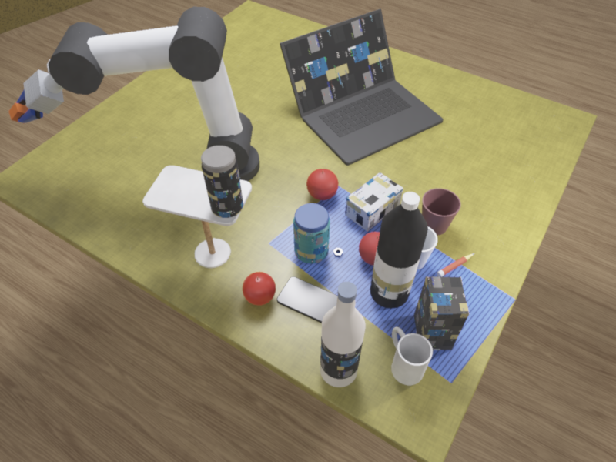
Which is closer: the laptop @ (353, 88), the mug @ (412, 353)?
the mug
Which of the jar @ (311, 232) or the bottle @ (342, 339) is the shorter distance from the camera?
the bottle
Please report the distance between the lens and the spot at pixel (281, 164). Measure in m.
1.404 m
